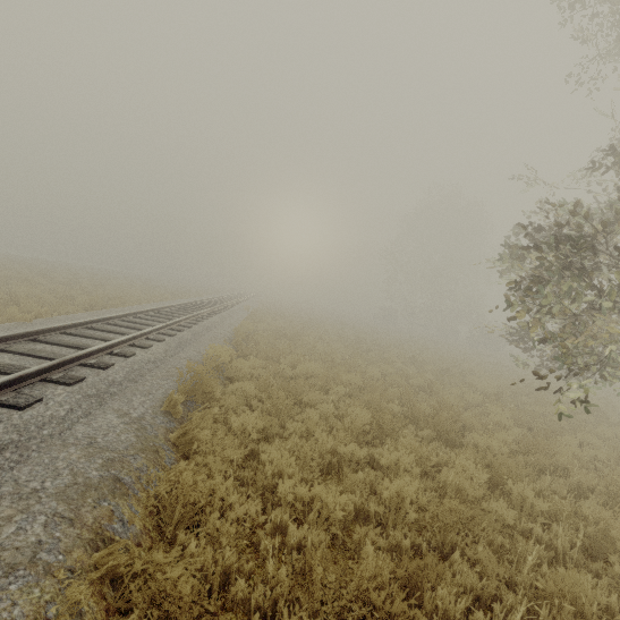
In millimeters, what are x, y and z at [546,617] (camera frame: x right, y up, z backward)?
(2165, -2816, -3358)

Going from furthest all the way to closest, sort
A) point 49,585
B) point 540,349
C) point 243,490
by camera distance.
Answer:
point 540,349 > point 243,490 > point 49,585

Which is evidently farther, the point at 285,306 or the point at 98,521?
the point at 285,306

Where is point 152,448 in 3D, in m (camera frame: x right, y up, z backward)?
(-2.06, -1.80, -4.64)

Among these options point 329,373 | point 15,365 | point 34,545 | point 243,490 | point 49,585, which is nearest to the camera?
point 49,585

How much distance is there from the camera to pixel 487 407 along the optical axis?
1105 cm

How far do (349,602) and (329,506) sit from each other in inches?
44.9

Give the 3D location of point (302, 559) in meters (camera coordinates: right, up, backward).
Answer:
(-0.09, -2.54, -3.66)

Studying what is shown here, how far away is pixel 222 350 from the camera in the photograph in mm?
8887

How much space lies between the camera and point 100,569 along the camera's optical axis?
108 inches

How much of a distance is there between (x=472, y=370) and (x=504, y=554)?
49.2 ft

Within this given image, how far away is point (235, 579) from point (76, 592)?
4.53 feet

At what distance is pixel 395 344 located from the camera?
24.5 metres

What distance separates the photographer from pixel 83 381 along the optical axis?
5731mm

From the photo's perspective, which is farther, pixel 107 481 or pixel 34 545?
pixel 107 481

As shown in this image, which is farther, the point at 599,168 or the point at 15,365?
the point at 599,168

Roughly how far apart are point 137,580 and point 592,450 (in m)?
10.1

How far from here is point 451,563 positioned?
3.95m

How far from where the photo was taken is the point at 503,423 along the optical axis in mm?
9612

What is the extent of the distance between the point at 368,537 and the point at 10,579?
3179 mm
